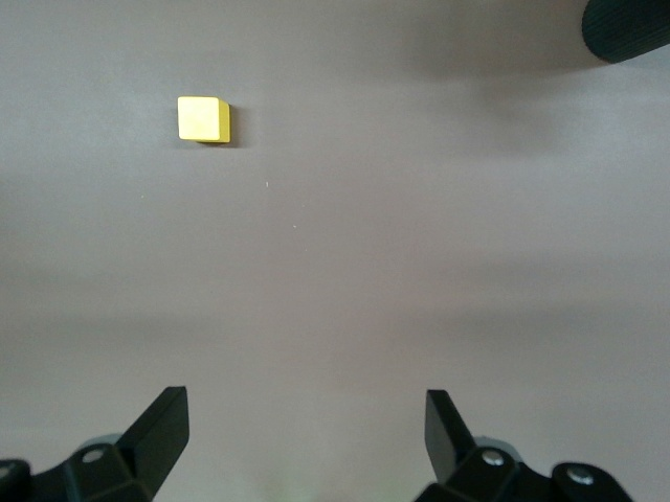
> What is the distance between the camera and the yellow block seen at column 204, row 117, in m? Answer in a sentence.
The yellow block seen at column 204, row 117 sits 0.485 m from the camera.
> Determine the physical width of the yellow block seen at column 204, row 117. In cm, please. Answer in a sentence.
The physical width of the yellow block seen at column 204, row 117 comes out to 6.4 cm.
